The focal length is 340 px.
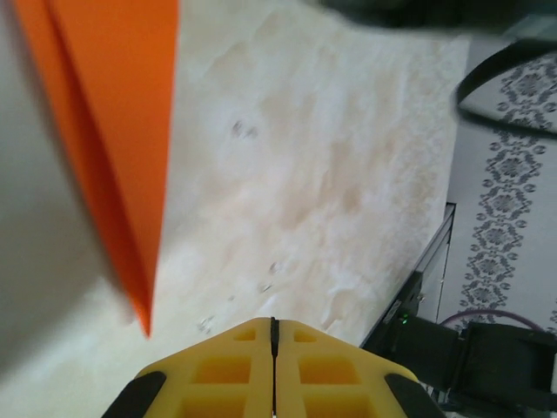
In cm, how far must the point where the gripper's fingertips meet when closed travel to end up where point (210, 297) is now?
5.0

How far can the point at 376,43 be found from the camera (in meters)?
0.212

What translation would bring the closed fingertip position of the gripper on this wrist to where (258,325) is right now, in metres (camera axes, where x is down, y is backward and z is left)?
(-0.006, 0.008, 0.004)

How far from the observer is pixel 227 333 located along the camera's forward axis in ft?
0.265

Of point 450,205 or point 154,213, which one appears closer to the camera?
point 154,213

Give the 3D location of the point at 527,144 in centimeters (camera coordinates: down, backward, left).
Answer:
(-9.9, -49.6, -37.4)

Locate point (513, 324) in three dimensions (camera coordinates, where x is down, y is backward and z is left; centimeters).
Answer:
(19.7, -59.4, -42.2)

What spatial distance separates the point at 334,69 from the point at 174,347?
152 millimetres

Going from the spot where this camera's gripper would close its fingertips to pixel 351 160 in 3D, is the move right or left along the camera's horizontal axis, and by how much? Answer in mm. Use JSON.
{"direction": "right", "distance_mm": 49}

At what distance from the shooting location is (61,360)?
0.305 feet

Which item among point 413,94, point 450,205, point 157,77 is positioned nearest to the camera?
point 157,77

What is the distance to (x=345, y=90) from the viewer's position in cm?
19.1

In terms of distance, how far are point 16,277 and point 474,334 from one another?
36.1cm

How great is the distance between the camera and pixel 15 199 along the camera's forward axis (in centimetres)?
7.7

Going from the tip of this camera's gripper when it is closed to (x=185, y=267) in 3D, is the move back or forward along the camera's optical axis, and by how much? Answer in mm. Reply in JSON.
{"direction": "forward", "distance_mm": 30}

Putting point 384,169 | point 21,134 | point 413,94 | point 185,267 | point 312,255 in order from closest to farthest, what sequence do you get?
1. point 21,134
2. point 185,267
3. point 312,255
4. point 384,169
5. point 413,94

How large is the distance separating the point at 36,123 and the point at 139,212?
0.110ft

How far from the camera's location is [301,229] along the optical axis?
0.184 meters

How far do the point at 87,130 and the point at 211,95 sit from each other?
4.6 centimetres

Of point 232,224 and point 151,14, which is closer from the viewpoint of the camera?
point 151,14

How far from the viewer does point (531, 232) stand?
53.1cm

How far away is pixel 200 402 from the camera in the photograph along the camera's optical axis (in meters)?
0.059

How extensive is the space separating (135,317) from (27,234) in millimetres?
43

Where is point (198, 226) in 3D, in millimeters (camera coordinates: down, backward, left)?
(5, -125, 27)

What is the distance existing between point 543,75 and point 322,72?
465mm

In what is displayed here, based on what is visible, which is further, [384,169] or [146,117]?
[384,169]

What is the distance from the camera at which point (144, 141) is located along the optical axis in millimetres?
96
